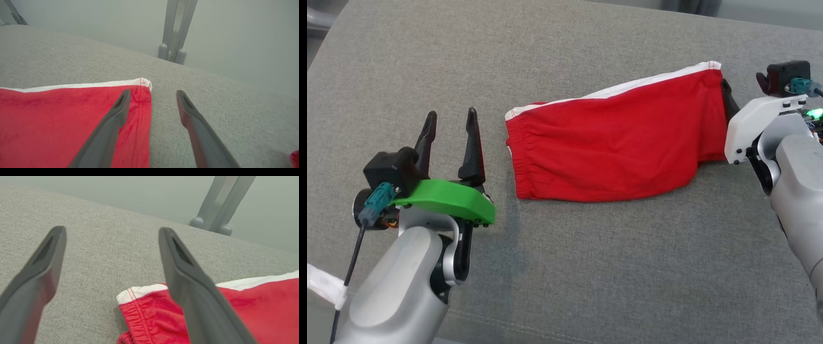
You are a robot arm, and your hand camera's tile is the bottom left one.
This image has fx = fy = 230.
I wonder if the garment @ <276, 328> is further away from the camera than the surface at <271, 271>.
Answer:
no
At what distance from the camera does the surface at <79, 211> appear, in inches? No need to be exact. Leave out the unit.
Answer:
14
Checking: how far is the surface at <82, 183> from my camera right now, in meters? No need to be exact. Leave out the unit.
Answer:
0.66
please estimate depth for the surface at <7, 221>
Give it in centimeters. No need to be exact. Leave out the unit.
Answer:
29
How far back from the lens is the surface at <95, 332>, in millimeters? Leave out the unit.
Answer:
222
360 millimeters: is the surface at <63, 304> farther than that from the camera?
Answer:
no
